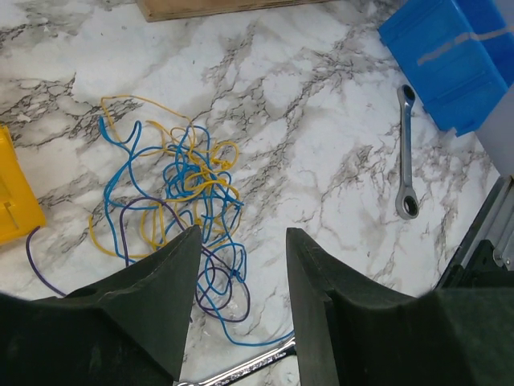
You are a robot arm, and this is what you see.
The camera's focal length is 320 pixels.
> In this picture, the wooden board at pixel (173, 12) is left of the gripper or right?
left
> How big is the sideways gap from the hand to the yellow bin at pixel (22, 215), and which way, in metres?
0.139 m left
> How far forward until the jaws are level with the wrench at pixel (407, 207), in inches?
about 7.3 in
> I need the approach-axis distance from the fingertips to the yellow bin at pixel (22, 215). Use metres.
about 0.033 m
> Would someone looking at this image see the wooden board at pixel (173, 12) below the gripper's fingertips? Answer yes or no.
no
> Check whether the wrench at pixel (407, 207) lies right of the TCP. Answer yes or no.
yes
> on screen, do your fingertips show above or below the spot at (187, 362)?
above
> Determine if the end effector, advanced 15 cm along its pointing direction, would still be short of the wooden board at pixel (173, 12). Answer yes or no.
yes
